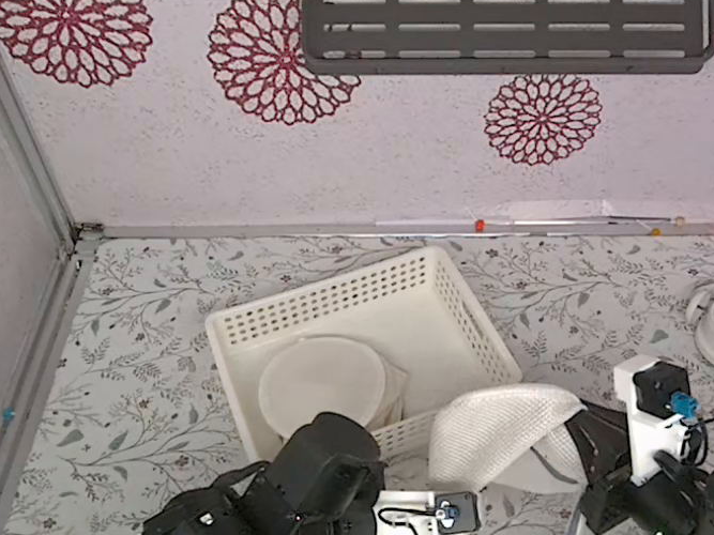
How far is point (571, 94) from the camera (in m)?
1.128
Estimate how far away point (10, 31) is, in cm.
101.7
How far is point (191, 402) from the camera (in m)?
1.042
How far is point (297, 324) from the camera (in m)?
1.096
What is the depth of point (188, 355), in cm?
108.9
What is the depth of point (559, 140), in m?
1.192
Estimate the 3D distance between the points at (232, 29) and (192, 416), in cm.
50.2
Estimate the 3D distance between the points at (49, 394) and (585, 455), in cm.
73.4
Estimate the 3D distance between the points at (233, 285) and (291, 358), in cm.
20.7
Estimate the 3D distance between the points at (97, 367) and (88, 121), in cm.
34.8
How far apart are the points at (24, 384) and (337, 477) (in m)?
0.730
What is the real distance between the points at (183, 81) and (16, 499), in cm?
57.6
